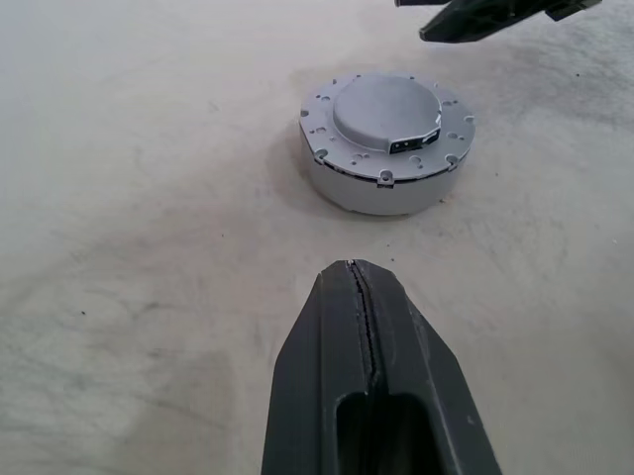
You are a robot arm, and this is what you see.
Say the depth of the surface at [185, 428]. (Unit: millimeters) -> Its depth is about 156 mm.
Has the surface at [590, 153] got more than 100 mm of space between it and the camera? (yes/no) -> Yes
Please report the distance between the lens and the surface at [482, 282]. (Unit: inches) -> Approximately 7.4 in.
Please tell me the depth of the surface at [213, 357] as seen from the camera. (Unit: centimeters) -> Its depth is about 17.3 cm.
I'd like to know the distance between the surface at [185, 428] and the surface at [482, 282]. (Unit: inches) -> Straight line: 5.8 in.
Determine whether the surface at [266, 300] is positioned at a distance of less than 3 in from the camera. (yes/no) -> No
